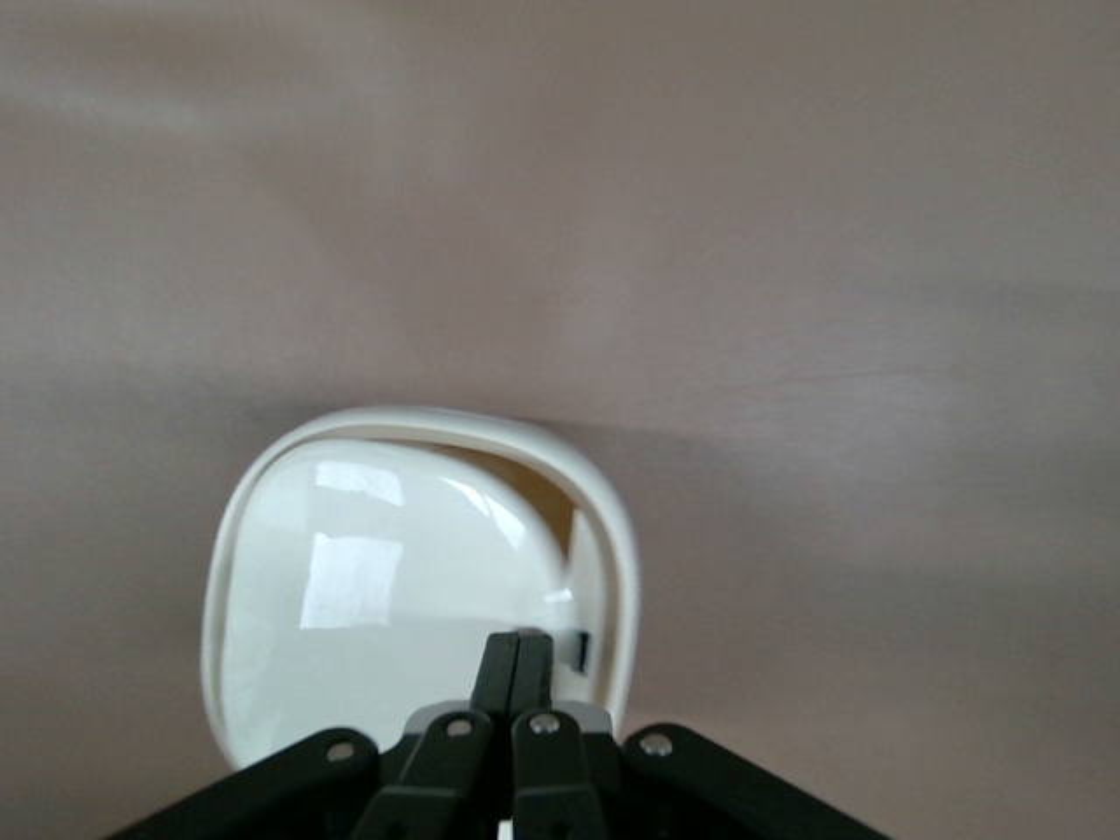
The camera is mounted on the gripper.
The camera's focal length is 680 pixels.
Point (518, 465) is 13.6cm above the table.
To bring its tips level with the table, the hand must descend 18.8cm.
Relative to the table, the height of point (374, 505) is 14.1cm.
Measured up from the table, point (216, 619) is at 13.5cm.
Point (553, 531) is 14.1cm above the table.
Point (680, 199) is 0.0cm above the table.
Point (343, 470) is 14.0cm above the table.
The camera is 34.1cm above the table.
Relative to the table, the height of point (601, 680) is 14.3cm.
